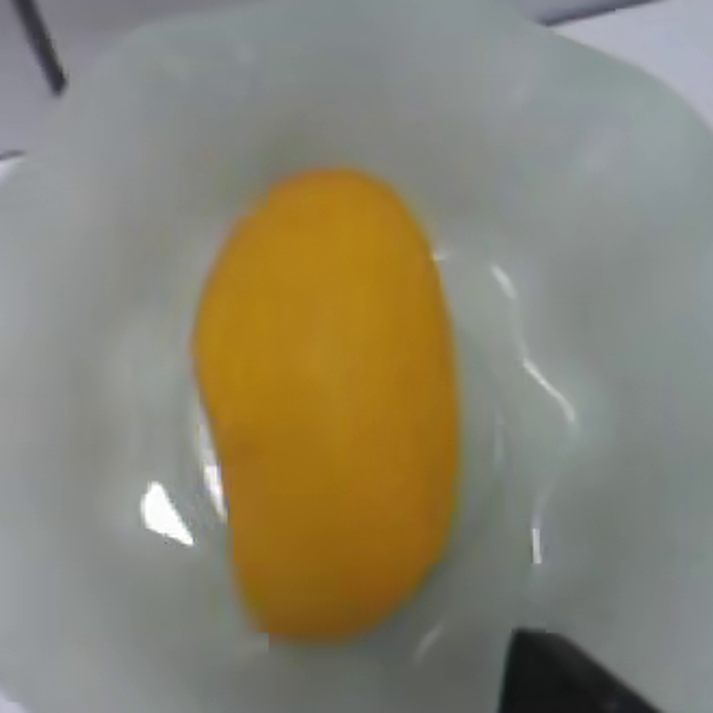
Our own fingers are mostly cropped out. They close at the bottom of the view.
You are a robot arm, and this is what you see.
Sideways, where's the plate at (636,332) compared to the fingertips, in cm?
Lining my fingers up with the plate at (636,332) takes a sideways move of 10.6 cm to the right.
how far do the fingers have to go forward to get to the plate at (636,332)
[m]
Projected onto the approach axis, the distance from the fingertips to the plate at (636,332) comes to 0.159 m.
